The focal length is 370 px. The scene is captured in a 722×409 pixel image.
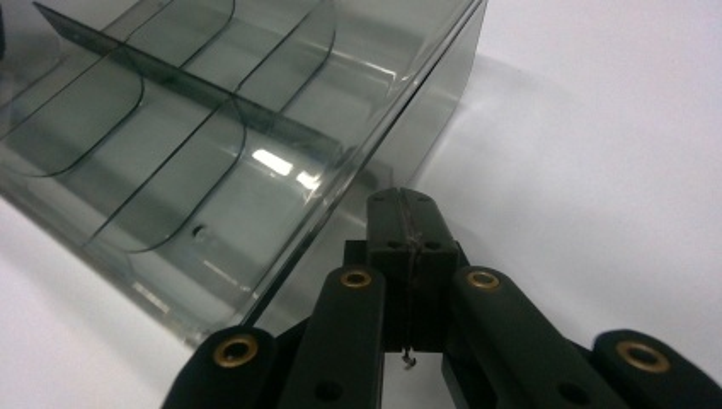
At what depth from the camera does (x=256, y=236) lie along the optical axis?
0.127 metres

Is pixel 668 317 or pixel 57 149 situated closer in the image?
pixel 668 317

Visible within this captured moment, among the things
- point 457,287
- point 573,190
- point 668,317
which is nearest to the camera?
point 457,287

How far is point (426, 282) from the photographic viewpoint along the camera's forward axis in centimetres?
7.7

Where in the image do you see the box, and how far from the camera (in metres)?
(212, 171), 0.140 metres

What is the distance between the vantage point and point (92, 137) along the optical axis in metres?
0.152

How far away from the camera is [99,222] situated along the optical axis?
0.135 meters

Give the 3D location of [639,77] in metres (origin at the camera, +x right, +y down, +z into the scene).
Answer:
(0.111, -0.050, 0.146)

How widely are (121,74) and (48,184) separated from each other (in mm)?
52

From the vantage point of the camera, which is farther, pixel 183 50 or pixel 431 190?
pixel 183 50

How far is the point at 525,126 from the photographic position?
140mm

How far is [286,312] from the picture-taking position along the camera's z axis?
96mm

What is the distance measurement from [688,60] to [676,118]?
0.033 m

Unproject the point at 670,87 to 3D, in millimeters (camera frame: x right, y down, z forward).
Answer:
(120, -45, 142)

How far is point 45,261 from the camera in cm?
13.1

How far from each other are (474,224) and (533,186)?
1.02 inches

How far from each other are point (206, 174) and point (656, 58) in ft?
0.608

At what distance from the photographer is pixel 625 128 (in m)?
0.135
